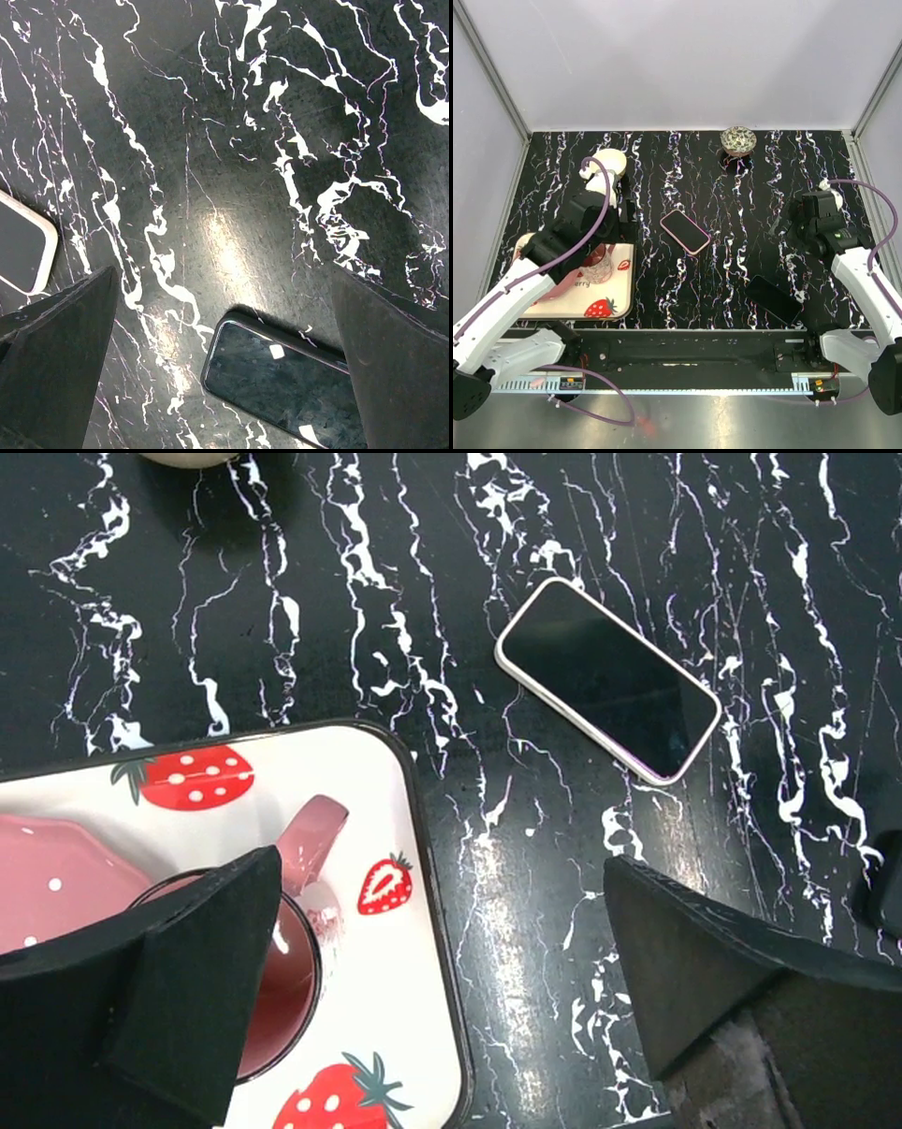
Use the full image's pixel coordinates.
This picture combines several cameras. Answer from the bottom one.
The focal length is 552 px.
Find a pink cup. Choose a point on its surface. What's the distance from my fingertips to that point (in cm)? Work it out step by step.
Where the fingertips would meet: pixel (446, 868), depth ~ 14.9 cm
Pink cup: pixel (304, 841), depth ~ 23.4 cm
Ahead = object depth - fingertip depth = 23.4 - 14.9 = 8.5 cm
Right of the fingertips ~ -6.2 cm
Down from the fingertips ~ 0.0 cm
Straight-line distance = sqrt(ahead**2 + right**2 + down**2) = sqrt(8.5**2 + (-6.2)**2 + 0.0**2) = 10.5 cm
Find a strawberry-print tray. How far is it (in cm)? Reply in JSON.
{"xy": [409, 946], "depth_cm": 33.9}
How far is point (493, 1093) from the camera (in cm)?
34.3
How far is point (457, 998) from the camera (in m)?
0.338
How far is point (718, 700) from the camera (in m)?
0.385
